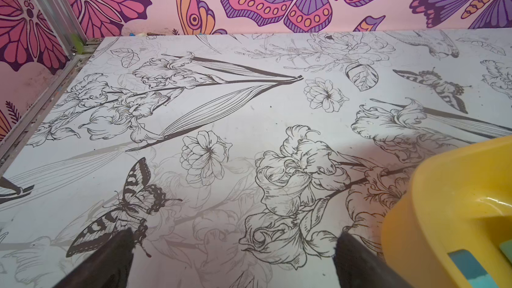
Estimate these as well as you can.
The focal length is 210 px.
**how much left or right till im lined up with the yellow tray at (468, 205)**
Right 20.0 centimetres.

**How far should I advance the hand so its fingertips are level with the yellow tray?**
6.9 centimetres.

